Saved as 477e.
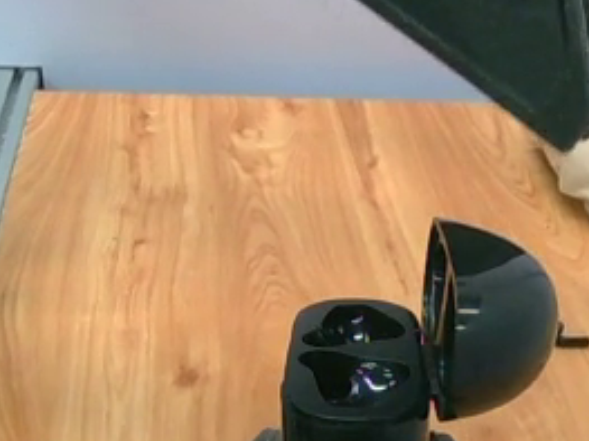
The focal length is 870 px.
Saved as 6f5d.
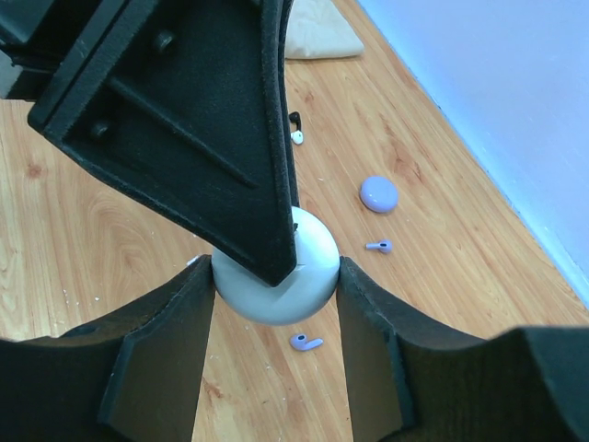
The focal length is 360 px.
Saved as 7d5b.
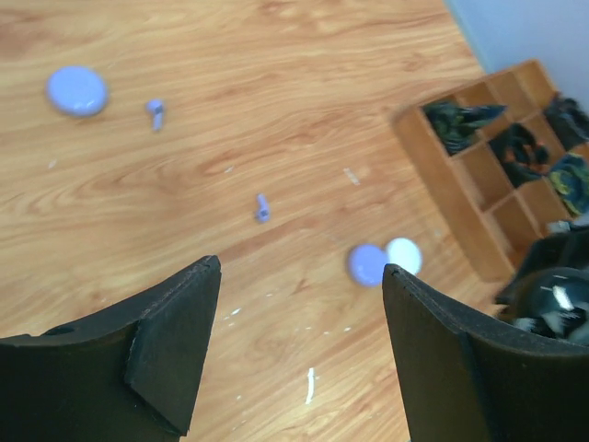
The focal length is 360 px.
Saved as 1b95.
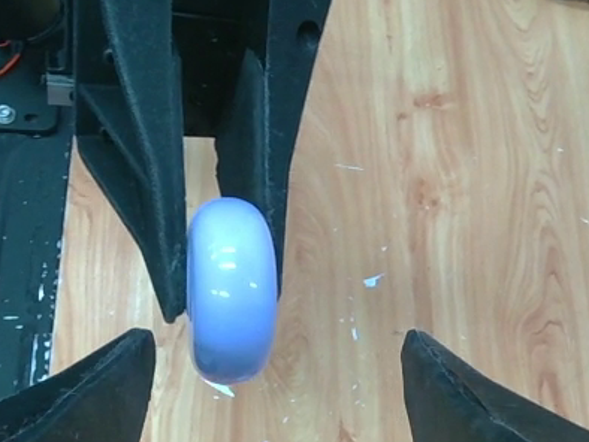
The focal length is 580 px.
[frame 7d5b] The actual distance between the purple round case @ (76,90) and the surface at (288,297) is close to 29 centimetres.
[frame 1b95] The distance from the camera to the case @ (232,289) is 14 centimetres.
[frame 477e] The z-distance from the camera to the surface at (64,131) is 69 centimetres.
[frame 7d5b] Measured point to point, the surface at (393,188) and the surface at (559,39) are 44 centimetres apart.
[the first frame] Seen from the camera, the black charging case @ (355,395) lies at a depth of 12 centimetres.
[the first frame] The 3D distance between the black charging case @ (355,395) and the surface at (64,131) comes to 61 centimetres.
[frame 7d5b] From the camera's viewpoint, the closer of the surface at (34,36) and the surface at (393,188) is the surface at (34,36).
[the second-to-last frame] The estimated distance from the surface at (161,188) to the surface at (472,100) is 49 centimetres.
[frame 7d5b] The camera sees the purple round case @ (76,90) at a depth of 34 centimetres.
